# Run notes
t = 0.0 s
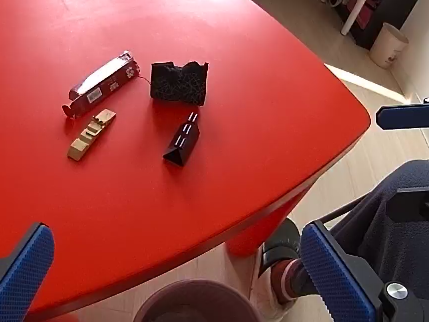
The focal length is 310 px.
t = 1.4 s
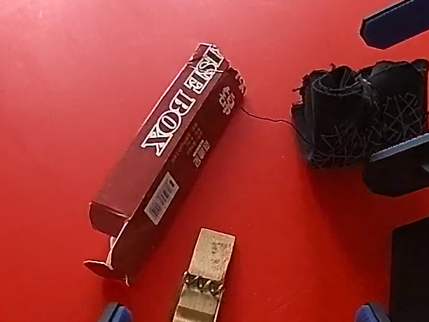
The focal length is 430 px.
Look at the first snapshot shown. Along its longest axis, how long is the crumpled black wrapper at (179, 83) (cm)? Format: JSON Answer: {"answer_cm": 5.4}
